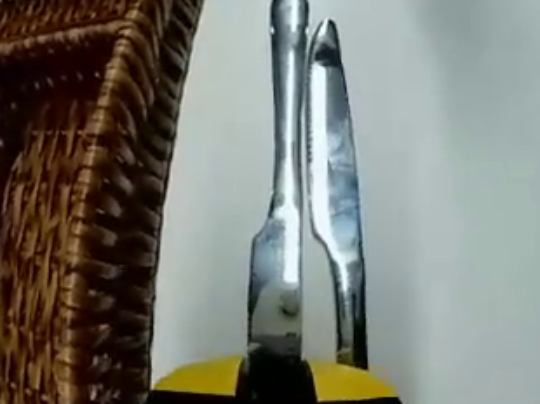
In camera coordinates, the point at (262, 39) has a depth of 0.160m.
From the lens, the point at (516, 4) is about 0.163m away.
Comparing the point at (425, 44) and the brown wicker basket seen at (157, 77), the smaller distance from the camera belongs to the brown wicker basket seen at (157, 77).
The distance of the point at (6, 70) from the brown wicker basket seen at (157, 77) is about 0.075m.
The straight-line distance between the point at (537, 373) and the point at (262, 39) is 0.192m.
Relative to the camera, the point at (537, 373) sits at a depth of 0.108m.
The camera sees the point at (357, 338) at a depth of 0.118m.
